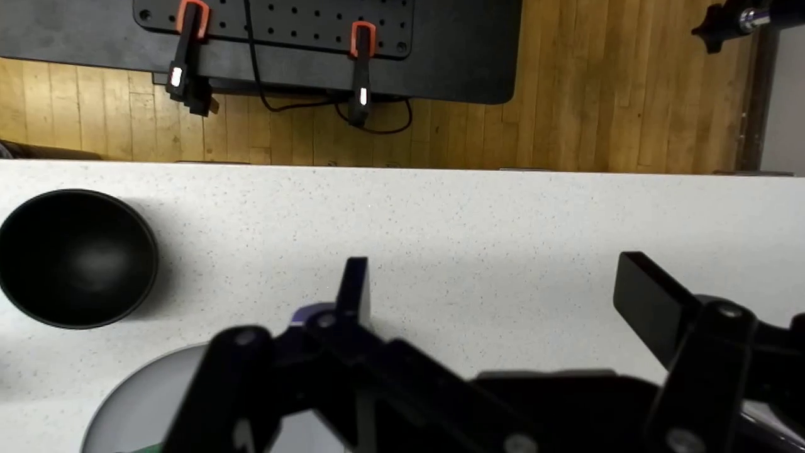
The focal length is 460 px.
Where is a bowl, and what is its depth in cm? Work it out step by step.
Location: (78, 258)
Opposite edges: (79, 189), (79, 329)
Size in pixels = 329 - 189 = 140 px
True size ≈ 12.1 cm
Distance = focal length · true size / size in pixels = 460 · 12.1 / 140 = 39.8 cm
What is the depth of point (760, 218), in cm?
65.1
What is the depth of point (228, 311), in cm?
48.8
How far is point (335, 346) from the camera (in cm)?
9.9
